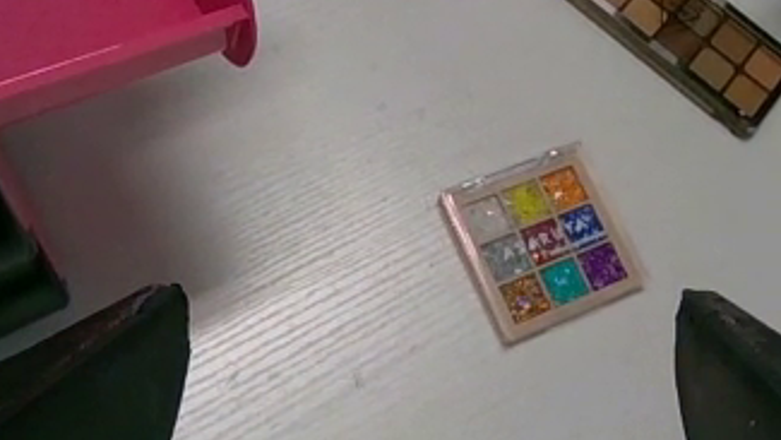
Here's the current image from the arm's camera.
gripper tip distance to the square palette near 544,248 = 26.2 cm.
